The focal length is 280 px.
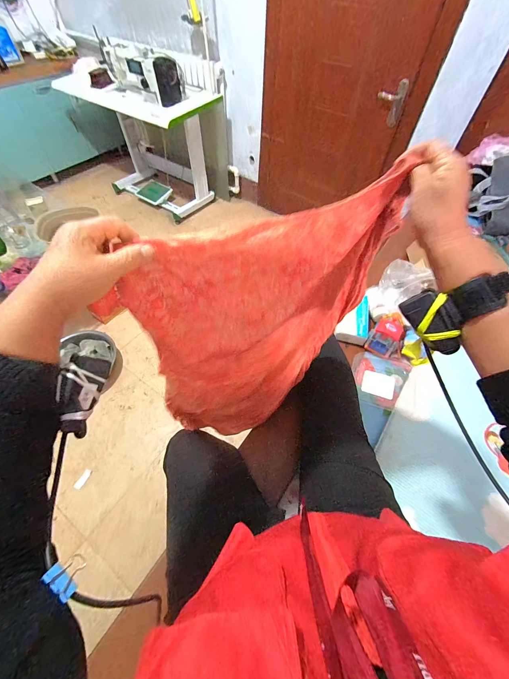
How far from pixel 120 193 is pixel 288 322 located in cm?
245.7

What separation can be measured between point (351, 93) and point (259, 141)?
0.678 m

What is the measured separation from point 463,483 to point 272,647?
603 mm

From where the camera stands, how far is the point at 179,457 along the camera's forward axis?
581 mm

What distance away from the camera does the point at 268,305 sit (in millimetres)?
369

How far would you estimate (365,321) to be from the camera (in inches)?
31.55

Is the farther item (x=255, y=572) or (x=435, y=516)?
(x=435, y=516)

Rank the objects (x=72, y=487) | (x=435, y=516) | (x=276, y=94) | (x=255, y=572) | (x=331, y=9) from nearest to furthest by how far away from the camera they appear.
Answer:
(x=255, y=572) → (x=435, y=516) → (x=72, y=487) → (x=331, y=9) → (x=276, y=94)

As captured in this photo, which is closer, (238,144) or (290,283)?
(290,283)

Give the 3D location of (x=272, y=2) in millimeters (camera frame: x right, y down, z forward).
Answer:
(96, -1824, 1501)

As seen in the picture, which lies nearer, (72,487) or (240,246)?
(240,246)

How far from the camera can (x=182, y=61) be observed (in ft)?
6.194

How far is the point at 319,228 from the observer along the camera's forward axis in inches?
13.54

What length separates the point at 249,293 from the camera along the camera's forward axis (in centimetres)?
35.9

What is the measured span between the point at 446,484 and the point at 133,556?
1065 millimetres

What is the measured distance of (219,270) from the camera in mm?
336

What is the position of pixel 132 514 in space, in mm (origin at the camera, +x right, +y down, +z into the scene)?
(-475, 685, 1076)

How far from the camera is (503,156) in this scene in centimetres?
132.5

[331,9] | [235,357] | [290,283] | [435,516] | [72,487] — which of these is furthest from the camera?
[331,9]

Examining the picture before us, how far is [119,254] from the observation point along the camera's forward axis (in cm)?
25.9

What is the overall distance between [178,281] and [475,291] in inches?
12.63

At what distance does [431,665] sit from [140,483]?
117.6cm

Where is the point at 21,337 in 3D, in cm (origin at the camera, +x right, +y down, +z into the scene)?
(-18.3, -0.2, 21.7)
